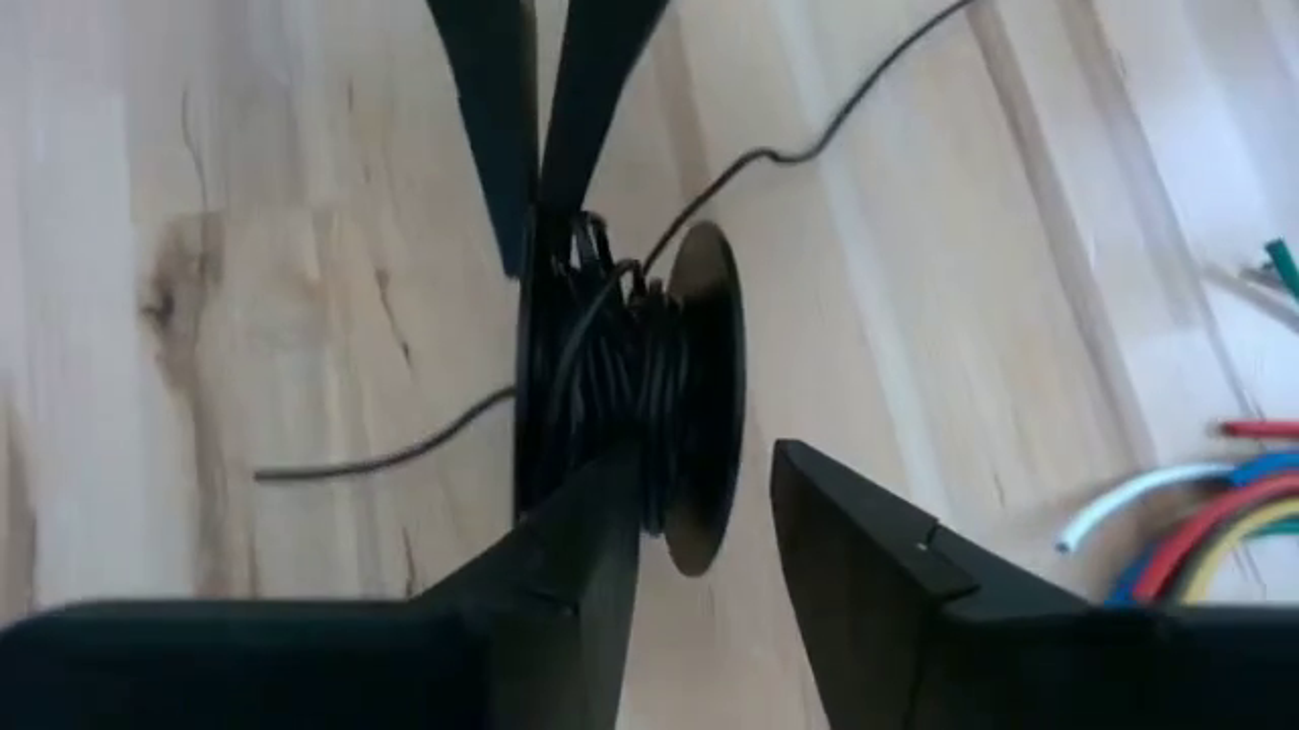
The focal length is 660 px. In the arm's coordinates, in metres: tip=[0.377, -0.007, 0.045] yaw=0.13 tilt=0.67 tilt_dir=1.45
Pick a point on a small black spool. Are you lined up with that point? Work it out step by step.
Small black spool: at (687, 505)
Spot straight below the gripper: (710, 470)
Gap right in the image ≈ -0.004 m
Gap up in the image ≈ -0.005 m
Image right, in the arm's axes = (cos(yaw), sin(yaw)) = (cos(0.13), sin(0.13)) = (0.992, 0.130)
Image up, in the arm's axes = (-sin(yaw), cos(yaw)) = (-0.130, 0.992)
Move = gap right · image right + gap up · image up = -0.004 · (0.992, 0.130) + (-0.005) · (-0.130, 0.992) = (-0.003, -0.005) m
Goal = tip + move = (0.377, -0.007) + (-0.003, -0.005) = (0.374, -0.012) m
Length of the move = √((-0.003)² + (-0.005)²) = 0.006 m
Lined up (within 0.02 m)? 0.006 < 0.02, so yes
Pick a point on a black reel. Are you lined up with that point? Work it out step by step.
Black reel: at (630, 343)
Spot straight below the gripper: (710, 470)
Gap right in the image ≈ -0.014 m
Gap up in the image ≈ 0.022 m
Image right, in the arm's axes = (cos(yaw), sin(yaw)) = (cos(0.13), sin(0.13)) = (0.992, 0.130)
Image up, in the arm's axes = (-sin(yaw), cos(yaw)) = (-0.130, 0.992)
Move = gap right · image right + gap up · image up = -0.014 · (0.992, 0.130) + 0.022 · (-0.130, 0.992) = (-0.017, 0.020) m
Goal = tip + move = (0.377, -0.007) + (-0.017, 0.020) = (0.360, 0.013) m
Length of the move = √((-0.017)² + 0.020²) = 0.026 m
Lined up (within 0.02 m)? 0.026 ≥ 0.02, so no
